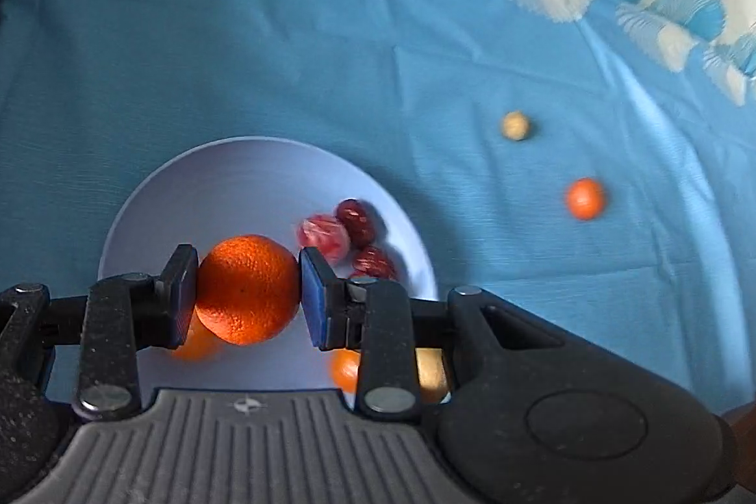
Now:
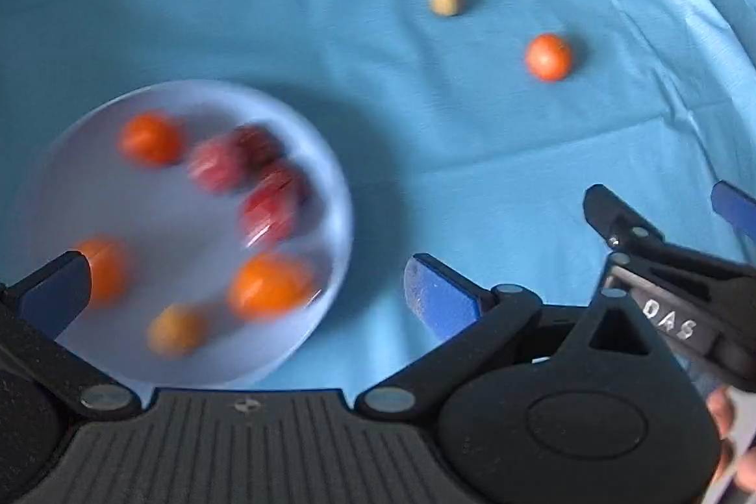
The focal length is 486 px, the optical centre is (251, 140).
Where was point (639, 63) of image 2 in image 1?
[642, 216]
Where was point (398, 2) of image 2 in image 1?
[474, 115]
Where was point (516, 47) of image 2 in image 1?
[558, 182]
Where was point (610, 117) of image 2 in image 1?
[616, 259]
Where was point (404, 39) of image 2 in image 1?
[477, 152]
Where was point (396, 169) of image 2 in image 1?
[461, 272]
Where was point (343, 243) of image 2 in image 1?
hidden
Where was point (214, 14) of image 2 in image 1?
[315, 74]
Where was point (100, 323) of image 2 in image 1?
[181, 377]
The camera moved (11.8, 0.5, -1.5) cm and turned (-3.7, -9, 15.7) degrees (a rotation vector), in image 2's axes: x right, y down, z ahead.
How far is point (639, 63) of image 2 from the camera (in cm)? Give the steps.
Same point in image 1: (642, 216)
Lens distortion: too large to triangulate
Depth by eye ≈ 32.2 cm
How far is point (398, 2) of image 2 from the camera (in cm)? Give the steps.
Same point in image 1: (474, 115)
Lens distortion: too large to triangulate
Depth by eye ≈ 37.0 cm
